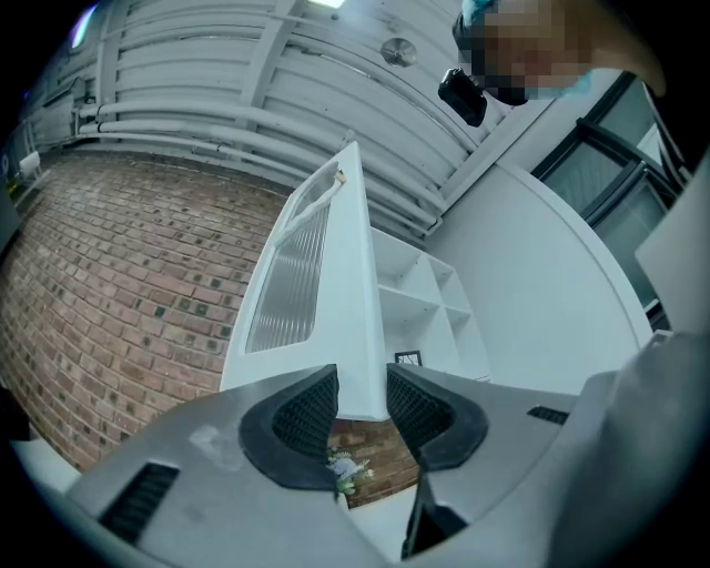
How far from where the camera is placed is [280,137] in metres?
1.07

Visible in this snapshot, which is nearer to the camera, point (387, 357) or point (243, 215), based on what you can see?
point (387, 357)

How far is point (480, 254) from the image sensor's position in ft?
3.82

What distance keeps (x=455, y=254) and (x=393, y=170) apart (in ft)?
2.96

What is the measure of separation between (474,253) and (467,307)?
0.66 metres

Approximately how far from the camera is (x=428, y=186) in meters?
1.51

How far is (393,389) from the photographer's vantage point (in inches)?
3.72

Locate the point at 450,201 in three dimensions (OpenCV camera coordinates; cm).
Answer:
(93.8, -81.3, 144.3)

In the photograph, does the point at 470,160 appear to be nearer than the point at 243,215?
No

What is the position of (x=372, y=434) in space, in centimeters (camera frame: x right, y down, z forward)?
(6.1, 59.1, 51.9)

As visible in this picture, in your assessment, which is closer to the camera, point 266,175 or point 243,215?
point 243,215

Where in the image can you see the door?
(334,279)

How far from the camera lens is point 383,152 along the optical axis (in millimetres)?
1279

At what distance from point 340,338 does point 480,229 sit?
1599 millimetres

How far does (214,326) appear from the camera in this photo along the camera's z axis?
0.47 metres

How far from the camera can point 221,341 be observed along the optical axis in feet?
1.52

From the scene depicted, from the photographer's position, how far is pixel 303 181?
3.837ft

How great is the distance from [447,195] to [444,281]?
3.358 feet
